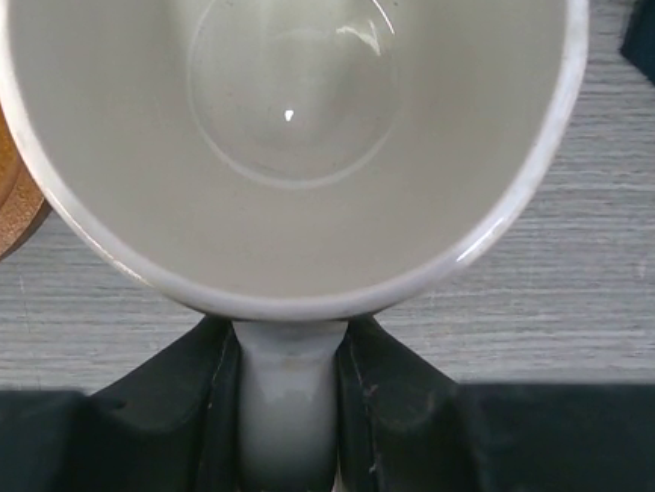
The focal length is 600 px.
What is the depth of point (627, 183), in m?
0.178
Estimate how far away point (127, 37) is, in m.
0.113
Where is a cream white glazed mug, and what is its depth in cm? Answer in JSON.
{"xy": [288, 71], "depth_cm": 14.2}
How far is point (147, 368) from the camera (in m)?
0.091
